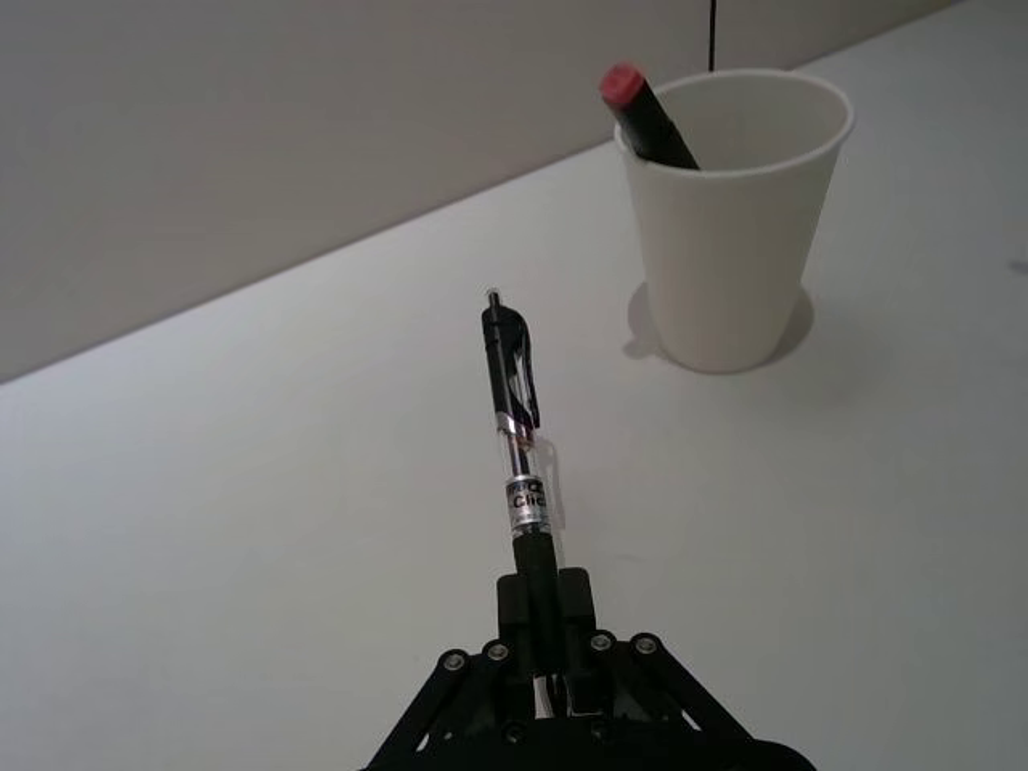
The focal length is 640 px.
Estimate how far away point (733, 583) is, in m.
0.242
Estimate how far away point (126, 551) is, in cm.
28.5
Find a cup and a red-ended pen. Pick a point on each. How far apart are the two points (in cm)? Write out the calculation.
Cup: at (726, 228), depth ≈ 24.9 cm
Red-ended pen: at (648, 129), depth ≈ 24.2 cm
Offset across the image ≈ 4.9 cm
Depth offset = 24.9 - 24.2 = 0.7 cm
Total distance = √(offset across the image² + depth offset²) = √(4.9² + 0.7²) = 4.9 cm
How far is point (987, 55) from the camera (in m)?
0.450
